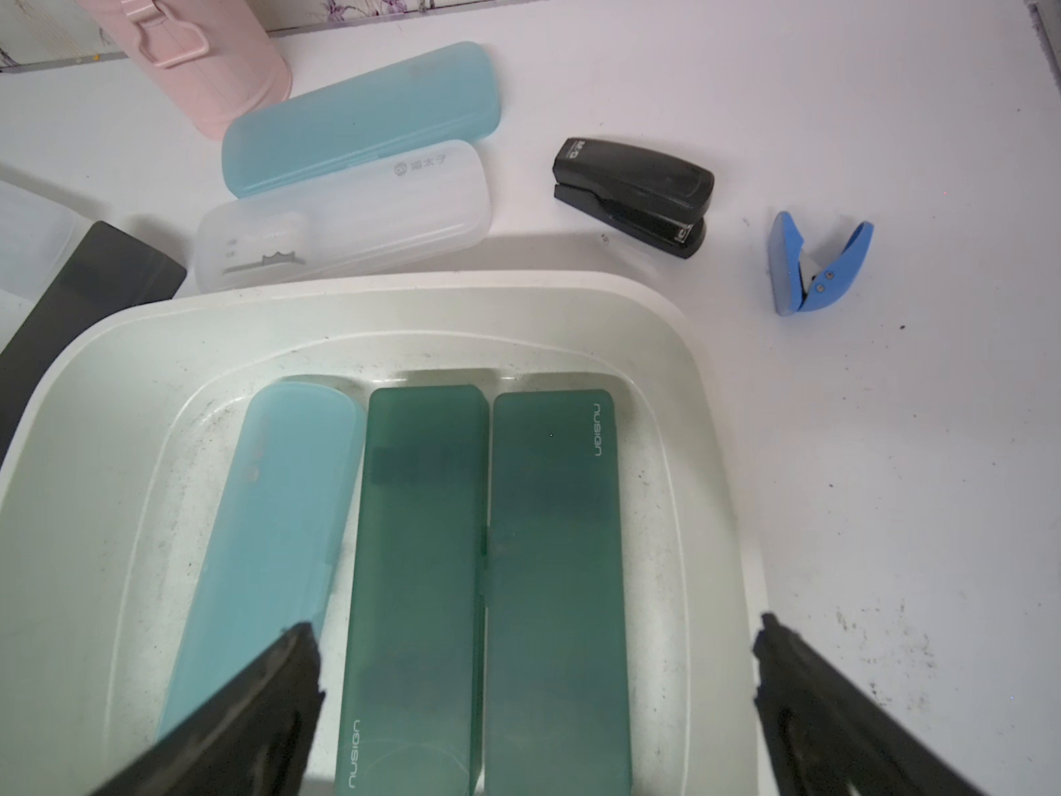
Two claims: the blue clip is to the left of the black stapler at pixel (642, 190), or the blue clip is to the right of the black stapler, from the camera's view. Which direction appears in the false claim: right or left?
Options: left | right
left
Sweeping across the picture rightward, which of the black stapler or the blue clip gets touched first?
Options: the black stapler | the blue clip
the black stapler
